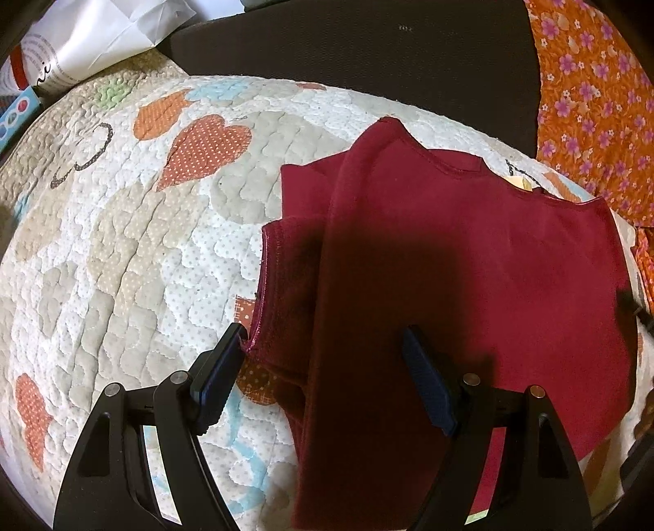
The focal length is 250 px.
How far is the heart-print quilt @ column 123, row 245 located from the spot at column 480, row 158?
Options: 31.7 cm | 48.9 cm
31.7 cm
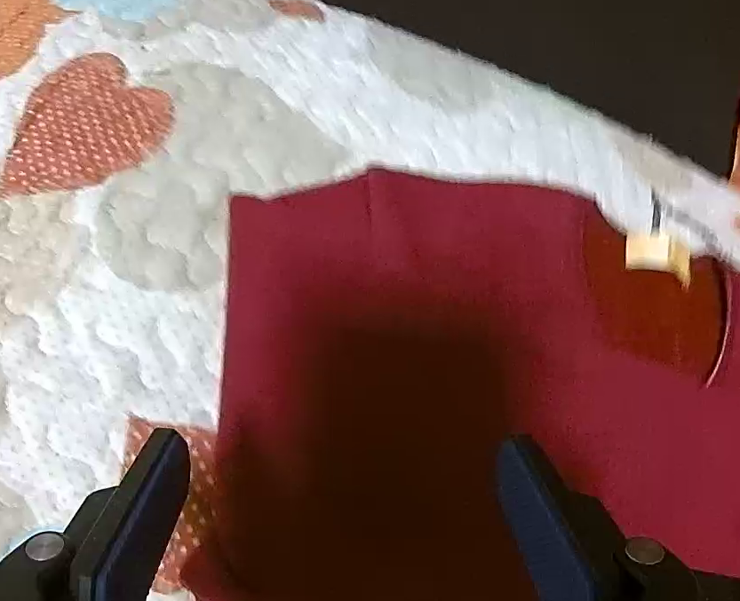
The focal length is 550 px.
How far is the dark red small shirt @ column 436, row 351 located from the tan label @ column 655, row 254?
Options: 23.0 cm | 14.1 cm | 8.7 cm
14.1 cm
